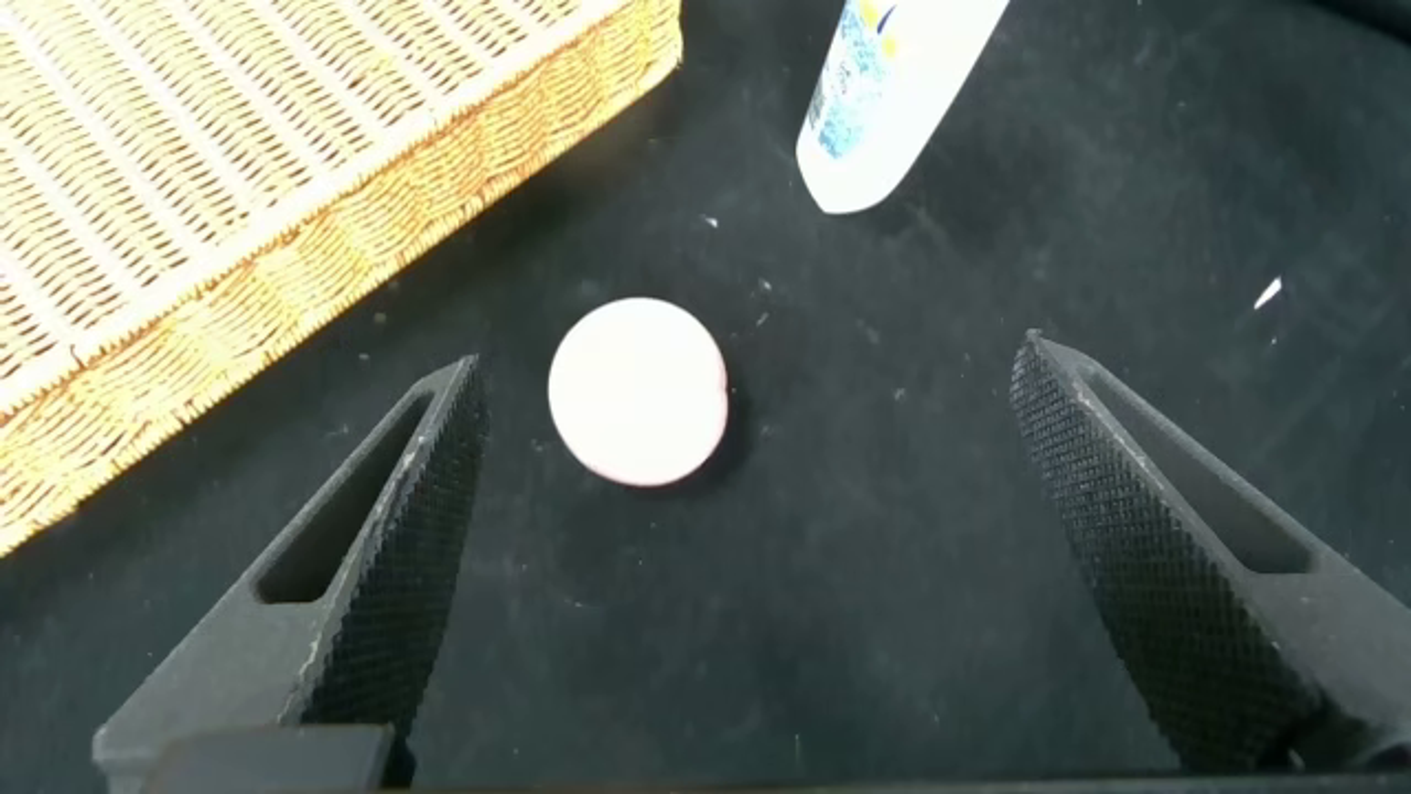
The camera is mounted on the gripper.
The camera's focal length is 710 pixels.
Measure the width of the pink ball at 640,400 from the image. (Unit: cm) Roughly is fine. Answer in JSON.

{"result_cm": 6}

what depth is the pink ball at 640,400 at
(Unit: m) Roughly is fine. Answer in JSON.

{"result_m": 0.25}

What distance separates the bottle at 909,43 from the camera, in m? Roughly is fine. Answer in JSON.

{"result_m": 0.23}

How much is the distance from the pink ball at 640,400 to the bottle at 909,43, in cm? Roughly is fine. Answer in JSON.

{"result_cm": 15}

